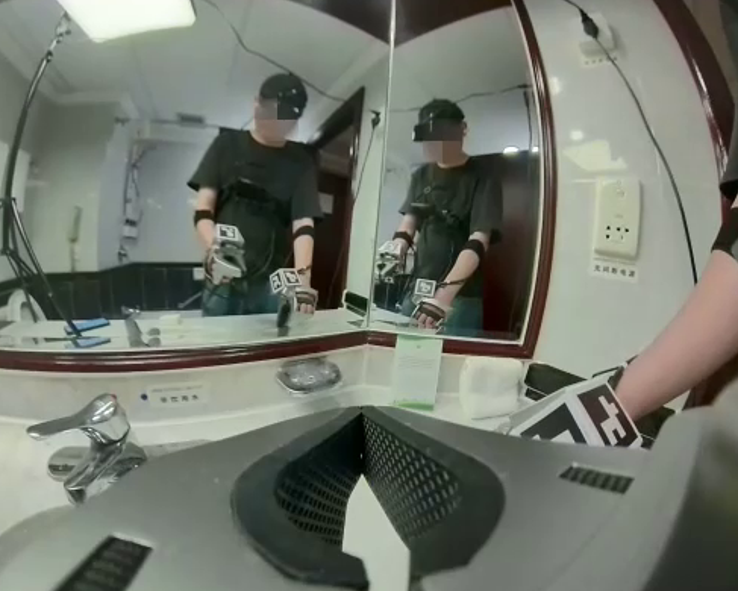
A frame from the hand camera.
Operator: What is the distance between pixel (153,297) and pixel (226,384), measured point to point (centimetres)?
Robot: The distance is about 236.7 centimeters.
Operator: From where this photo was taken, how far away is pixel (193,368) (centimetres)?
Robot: Its depth is about 29.3 centimeters.
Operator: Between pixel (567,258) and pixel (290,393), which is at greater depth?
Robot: Pixel (567,258) is further away.
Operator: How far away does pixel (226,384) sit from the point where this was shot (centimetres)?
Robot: 33.0 centimeters or so.
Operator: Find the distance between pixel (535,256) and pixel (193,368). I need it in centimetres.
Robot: Best guess: 67.9 centimeters.
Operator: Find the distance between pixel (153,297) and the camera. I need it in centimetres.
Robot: Pixel (153,297) sits about 174.3 centimeters away.
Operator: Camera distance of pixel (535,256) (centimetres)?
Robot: Maybe 43.3 centimeters.
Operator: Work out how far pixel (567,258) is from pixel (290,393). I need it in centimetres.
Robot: About 58.6 centimeters, straight-line.
